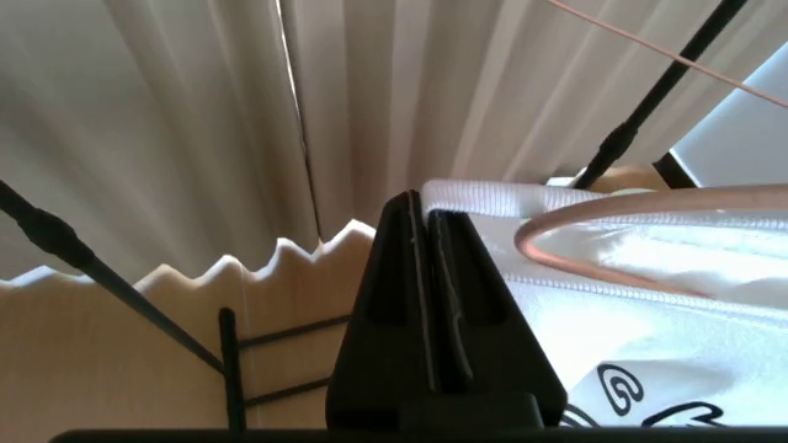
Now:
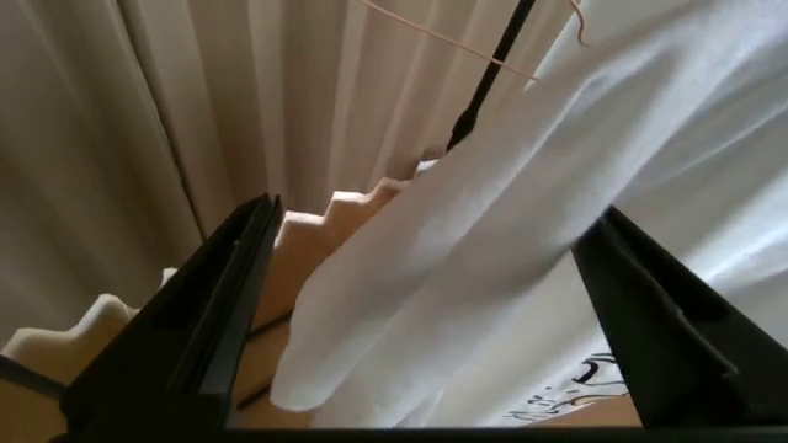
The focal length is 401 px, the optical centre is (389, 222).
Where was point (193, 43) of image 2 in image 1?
[337, 24]
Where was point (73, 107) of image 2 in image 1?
[225, 76]
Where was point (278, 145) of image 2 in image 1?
[404, 139]
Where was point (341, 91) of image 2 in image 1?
[478, 90]
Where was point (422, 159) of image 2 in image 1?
[554, 175]
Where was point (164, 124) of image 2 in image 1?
[299, 102]
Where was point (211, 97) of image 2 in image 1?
[346, 81]
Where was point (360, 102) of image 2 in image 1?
[497, 105]
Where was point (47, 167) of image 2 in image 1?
[198, 129]
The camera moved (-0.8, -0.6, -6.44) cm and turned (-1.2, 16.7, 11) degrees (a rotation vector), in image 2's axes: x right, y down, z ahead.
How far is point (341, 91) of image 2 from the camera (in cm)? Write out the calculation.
Same point in image 1: (478, 90)
Lens distortion: small
Corrected for the turn = (478, 90) rotated by (1.2, -16.7, -11) degrees = (333, 79)
Shift in y = 79 - 91 = -12 px
Pixels from centre = 79 - 222 = -143 px
Depth = (focal length * move down - pixels from centre * move ahead) / shift = (401 * (-0.6) - (-143) * (-6.44)) / (-12) = (-240.6 - 920.92) / (-12) = -1161.52 / (-12) = 96.8 cm
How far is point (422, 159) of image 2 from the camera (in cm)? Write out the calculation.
Same point in image 1: (554, 175)
Lens distortion: small
Corrected for the turn = (554, 175) rotated by (1.2, -16.7, -11) degrees = (418, 152)
Shift in y = 152 - 159 = -7 px, too small to triangulate
Estimated depth: about 153.2 cm
